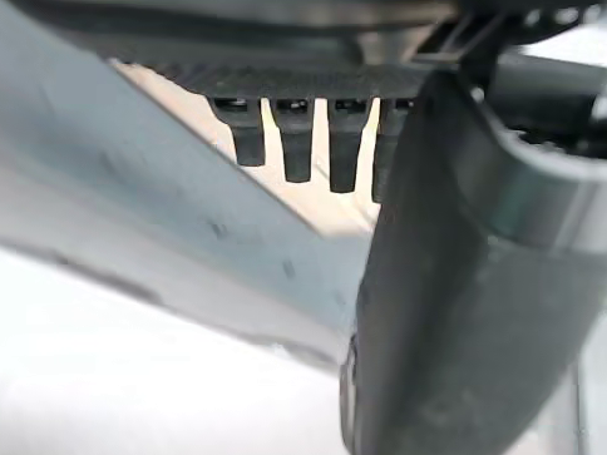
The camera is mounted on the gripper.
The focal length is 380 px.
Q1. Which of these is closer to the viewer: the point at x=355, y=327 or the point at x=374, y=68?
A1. point at x=374, y=68

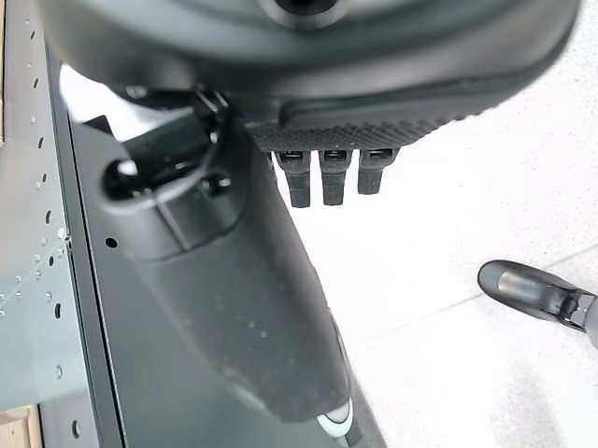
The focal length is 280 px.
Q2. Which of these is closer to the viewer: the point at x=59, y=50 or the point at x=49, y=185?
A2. point at x=59, y=50

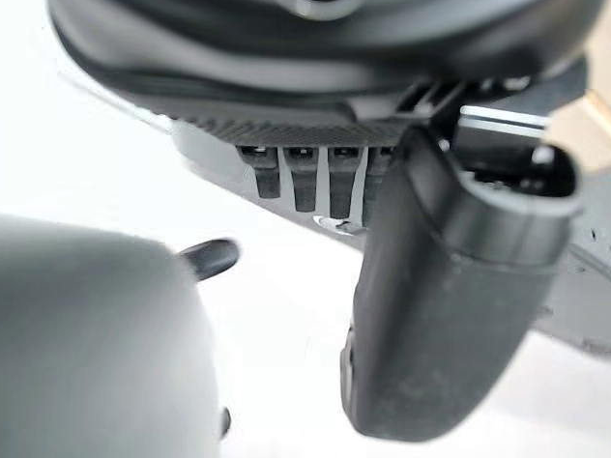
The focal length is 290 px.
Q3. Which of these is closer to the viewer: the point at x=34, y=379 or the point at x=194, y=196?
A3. point at x=34, y=379

